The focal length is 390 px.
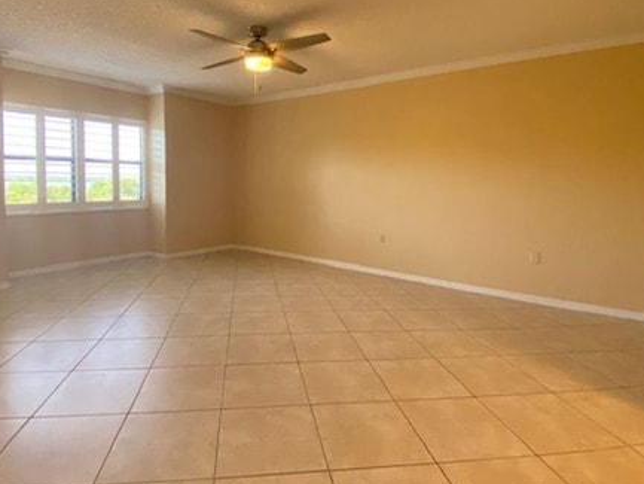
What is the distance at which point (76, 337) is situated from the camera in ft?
10.5

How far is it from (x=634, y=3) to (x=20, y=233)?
22.5 ft

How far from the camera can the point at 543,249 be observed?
180 inches

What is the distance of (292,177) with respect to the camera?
6509 mm

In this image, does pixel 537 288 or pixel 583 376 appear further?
pixel 537 288

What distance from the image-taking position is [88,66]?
4638 mm

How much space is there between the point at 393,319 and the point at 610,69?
3278 mm

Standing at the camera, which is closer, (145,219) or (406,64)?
(406,64)

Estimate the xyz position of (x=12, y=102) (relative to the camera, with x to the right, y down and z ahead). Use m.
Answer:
(-3.94, -1.78, 4.50)

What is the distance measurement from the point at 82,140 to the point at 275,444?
5.19 m

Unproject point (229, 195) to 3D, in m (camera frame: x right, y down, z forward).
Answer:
(-1.74, -0.88, 7.13)

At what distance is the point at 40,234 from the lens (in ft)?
16.4

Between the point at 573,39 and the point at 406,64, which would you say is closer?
the point at 573,39

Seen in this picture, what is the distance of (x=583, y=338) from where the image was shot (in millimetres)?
3708

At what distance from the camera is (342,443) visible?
2.12 metres

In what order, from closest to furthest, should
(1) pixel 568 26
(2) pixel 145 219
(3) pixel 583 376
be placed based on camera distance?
(3) pixel 583 376
(1) pixel 568 26
(2) pixel 145 219

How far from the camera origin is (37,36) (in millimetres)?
3600

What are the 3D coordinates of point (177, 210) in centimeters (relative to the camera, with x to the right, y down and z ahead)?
(-241, -54, 630)

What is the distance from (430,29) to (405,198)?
226cm

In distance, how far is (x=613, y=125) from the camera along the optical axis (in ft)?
13.4

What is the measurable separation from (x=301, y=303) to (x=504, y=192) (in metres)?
2.66

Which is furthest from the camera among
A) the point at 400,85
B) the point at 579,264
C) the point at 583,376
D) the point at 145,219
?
the point at 145,219

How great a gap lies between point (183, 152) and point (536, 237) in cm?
513
